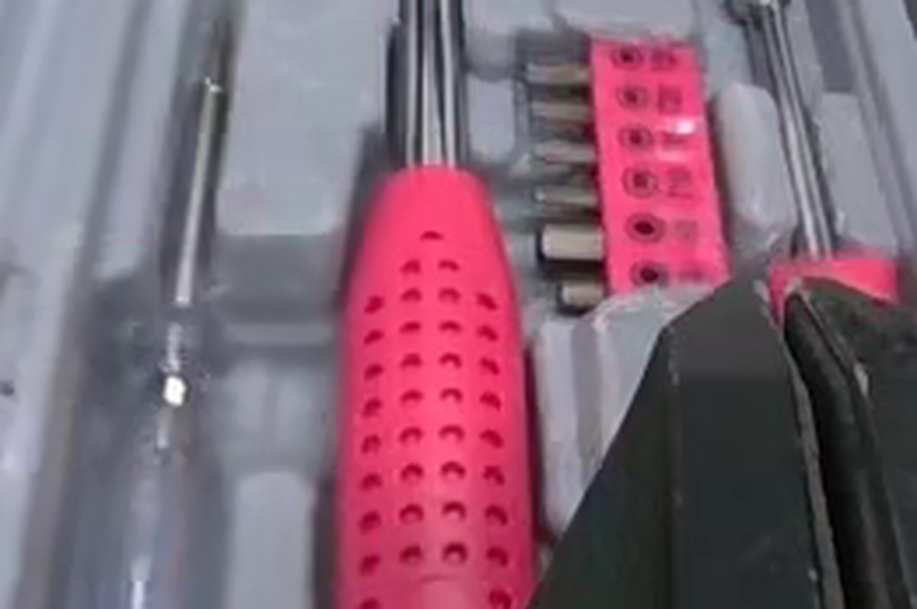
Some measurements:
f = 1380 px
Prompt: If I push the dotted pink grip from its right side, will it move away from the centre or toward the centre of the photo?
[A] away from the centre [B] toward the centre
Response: [B]

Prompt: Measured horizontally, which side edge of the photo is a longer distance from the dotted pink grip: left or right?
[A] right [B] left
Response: [B]

